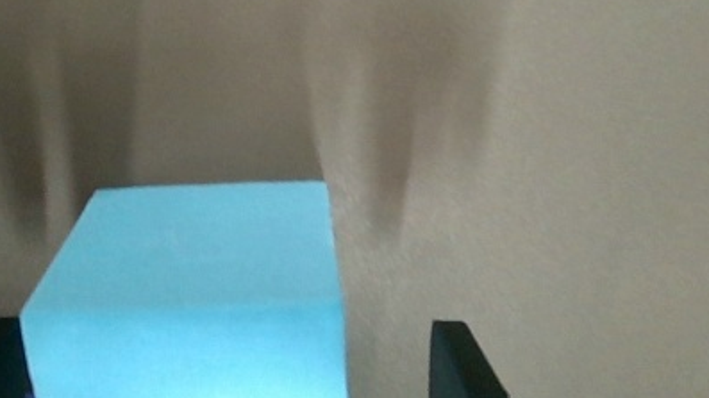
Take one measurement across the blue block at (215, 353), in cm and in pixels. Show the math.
Actual size ~ 5.6 cm
Edge pixels: (29, 362), (343, 348)
Apparent size = sqrt((343 - 29)**2 + (362 - 348)**2) = 314 px
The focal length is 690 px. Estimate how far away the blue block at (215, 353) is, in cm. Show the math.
Depth = focal length * actual size / apparent size = 690 * 5.6 / 314 = 12.3 cm
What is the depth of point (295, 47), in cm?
17.0
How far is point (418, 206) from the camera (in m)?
0.180
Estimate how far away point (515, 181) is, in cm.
17.8
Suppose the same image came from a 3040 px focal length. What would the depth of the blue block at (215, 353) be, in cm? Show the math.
Depth = focal length * actual size / apparent size = 3040 * 5.6 / 314 = 54.2 cm
